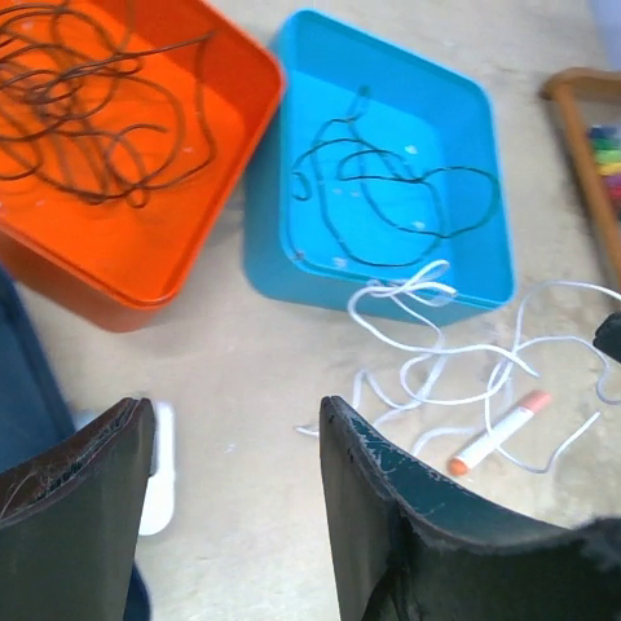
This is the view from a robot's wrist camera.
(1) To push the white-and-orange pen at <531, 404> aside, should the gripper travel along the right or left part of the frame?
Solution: Right
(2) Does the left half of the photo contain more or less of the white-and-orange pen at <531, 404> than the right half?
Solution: Less
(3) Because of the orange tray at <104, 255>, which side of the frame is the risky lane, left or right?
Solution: Left
